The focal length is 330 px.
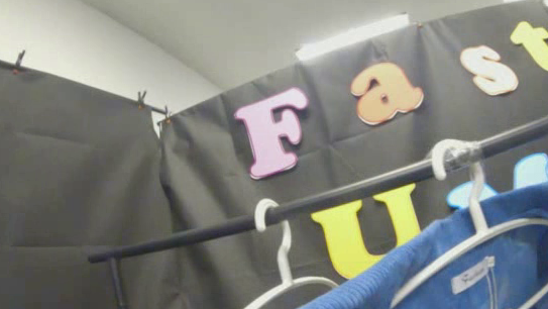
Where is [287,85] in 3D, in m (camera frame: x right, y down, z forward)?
(0.056, -0.306, 1.235)

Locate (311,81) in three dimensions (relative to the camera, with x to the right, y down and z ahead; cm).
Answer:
(14.7, -31.7, 120.3)

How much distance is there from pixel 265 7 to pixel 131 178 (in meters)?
1.846

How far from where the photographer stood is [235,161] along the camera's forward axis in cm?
120.1

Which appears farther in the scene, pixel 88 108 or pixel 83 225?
pixel 88 108

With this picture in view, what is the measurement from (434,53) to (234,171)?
2.982ft

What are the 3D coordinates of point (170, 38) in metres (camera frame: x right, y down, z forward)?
(-0.796, -1.063, 2.334)

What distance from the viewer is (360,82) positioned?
113.1 cm

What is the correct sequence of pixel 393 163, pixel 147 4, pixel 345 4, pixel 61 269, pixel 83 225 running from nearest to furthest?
pixel 61 269
pixel 83 225
pixel 393 163
pixel 147 4
pixel 345 4

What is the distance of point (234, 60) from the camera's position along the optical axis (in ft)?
9.068

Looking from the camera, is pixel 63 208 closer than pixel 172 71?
Yes

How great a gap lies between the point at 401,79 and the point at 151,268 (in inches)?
45.01

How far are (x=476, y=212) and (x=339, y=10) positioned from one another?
8.413 ft

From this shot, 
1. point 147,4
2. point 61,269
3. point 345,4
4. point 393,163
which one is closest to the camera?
point 61,269

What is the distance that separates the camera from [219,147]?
124.5 cm

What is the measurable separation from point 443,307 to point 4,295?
0.905 meters

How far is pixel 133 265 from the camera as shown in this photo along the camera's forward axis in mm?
925

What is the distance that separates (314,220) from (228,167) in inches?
16.42

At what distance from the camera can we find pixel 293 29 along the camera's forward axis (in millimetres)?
2540

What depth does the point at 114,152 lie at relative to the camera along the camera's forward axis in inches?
43.68

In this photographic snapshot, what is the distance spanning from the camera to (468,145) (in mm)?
256

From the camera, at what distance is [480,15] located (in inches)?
38.33

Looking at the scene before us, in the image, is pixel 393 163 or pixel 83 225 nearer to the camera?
pixel 83 225
